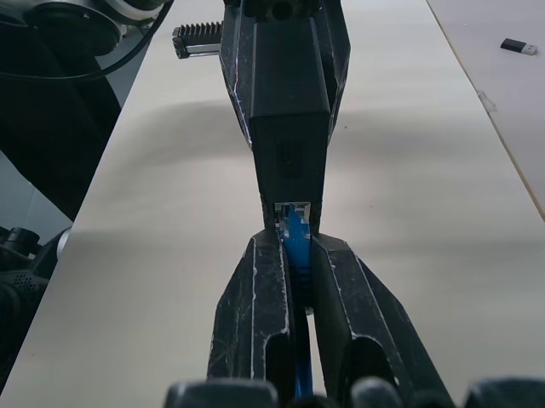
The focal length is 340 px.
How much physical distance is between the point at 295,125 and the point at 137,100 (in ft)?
1.161

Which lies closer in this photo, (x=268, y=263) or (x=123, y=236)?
(x=268, y=263)

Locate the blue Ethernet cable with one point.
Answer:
(295, 238)

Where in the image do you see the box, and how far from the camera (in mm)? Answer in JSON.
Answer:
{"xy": [289, 76], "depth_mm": 80}

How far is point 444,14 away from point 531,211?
0.302 meters

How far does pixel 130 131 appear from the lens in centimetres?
34.7

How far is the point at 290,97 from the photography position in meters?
0.077

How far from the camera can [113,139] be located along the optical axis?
1.127 feet

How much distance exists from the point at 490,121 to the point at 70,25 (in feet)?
1.207

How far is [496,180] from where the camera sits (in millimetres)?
267

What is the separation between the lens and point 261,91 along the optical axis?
79 millimetres

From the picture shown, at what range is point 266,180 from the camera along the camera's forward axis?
8.4cm

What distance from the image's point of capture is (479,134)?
298 millimetres

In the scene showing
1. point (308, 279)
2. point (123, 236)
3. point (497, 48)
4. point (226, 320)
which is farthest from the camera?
point (497, 48)

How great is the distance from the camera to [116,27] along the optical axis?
0.877 feet

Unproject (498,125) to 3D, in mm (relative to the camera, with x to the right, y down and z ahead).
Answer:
(209, -71, 303)

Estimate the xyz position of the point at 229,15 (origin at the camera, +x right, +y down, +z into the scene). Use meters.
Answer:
(-0.013, -0.061, 0.109)

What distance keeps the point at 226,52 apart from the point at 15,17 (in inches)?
10.33
